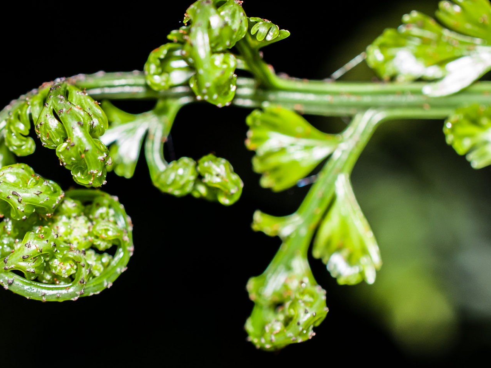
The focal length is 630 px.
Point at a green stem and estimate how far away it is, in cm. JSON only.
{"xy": [328, 182], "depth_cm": 4.9}
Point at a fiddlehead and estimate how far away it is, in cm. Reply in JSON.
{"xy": [37, 226], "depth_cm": 4.4}
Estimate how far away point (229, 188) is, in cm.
4.5
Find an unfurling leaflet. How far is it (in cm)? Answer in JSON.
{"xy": [157, 165], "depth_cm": 4.8}
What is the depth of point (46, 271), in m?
0.04
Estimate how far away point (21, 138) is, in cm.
4.4
